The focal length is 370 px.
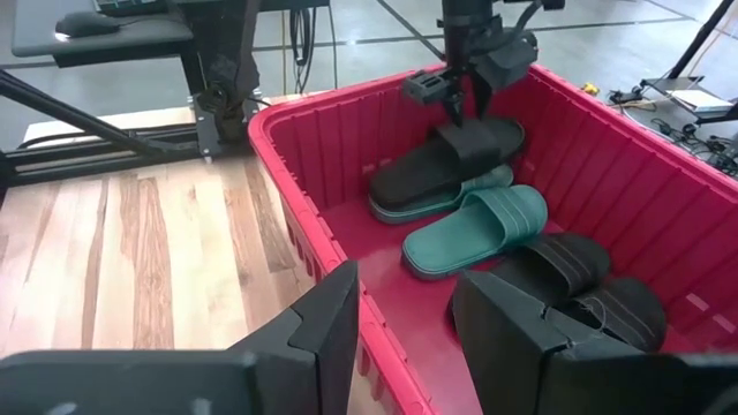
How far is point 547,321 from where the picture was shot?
0.068 meters

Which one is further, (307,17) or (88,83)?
(88,83)

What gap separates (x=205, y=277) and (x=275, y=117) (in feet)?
0.811

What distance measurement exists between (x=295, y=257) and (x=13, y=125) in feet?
7.517

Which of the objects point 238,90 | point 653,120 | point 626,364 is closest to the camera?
point 626,364

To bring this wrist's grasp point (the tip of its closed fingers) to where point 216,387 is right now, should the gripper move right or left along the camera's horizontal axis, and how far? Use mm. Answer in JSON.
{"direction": "left", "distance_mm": 25}

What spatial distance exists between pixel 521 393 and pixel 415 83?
43.3cm

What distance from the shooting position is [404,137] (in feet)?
1.994

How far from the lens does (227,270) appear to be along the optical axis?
21.14 inches

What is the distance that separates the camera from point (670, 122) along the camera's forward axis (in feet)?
8.794

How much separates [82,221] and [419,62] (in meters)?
2.826

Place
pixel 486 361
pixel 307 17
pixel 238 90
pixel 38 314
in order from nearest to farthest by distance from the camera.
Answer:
1. pixel 486 361
2. pixel 38 314
3. pixel 238 90
4. pixel 307 17

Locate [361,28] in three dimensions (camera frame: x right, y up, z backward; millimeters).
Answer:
(-77, 1632, -3336)

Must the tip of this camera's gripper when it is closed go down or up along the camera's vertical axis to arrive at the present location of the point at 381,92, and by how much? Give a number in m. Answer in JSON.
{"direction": "up", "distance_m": 0.184}

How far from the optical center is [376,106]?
0.538m

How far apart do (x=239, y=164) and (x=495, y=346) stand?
682mm

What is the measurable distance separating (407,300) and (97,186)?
0.547m

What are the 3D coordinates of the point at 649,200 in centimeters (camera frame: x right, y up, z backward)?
(35.6, 1.3, -47.1)

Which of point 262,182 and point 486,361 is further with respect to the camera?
point 262,182

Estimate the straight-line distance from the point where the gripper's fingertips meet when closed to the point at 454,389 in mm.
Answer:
401

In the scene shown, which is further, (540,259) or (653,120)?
(653,120)

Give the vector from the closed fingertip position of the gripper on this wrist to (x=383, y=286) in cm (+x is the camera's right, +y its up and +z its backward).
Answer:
(0.9, -9.1, -42.5)

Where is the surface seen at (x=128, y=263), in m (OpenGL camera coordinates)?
(-0.344, -0.076, -0.528)

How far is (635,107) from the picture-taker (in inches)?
109.64

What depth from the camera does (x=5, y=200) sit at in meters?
0.583

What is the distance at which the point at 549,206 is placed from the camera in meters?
0.620

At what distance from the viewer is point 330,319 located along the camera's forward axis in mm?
68
